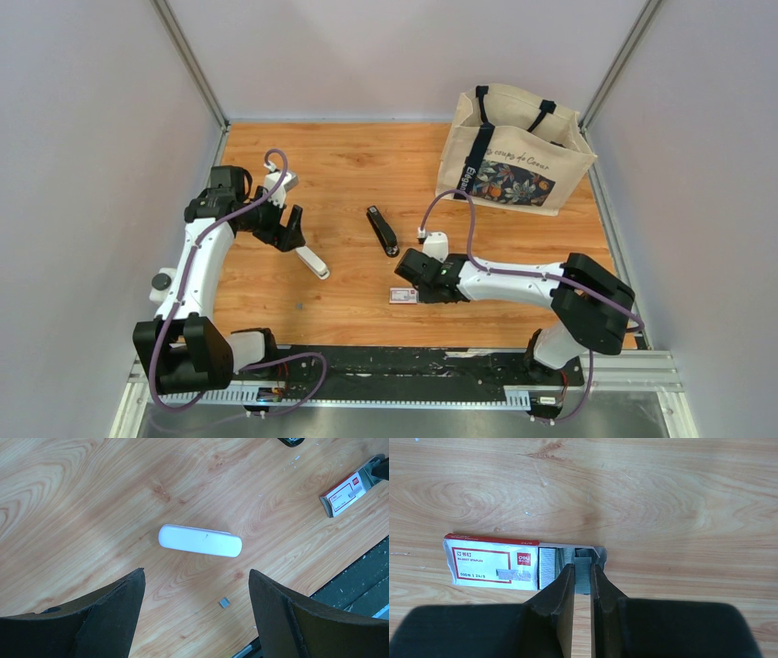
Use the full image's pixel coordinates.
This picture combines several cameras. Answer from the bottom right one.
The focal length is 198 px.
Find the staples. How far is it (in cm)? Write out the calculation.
Location: (583, 583)
Opposite edges: (582, 557), (582, 594)
Span in the image = 594 - 557 = 37 px
True span: about 2.9 cm
Depth = focal length * true span / span in the image = 198 * 2.9 / 37 = 15.5 cm
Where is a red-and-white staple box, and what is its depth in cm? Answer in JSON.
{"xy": [492, 565], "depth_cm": 14.7}
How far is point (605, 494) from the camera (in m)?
0.138
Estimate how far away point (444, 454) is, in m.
0.129
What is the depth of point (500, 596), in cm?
17.1
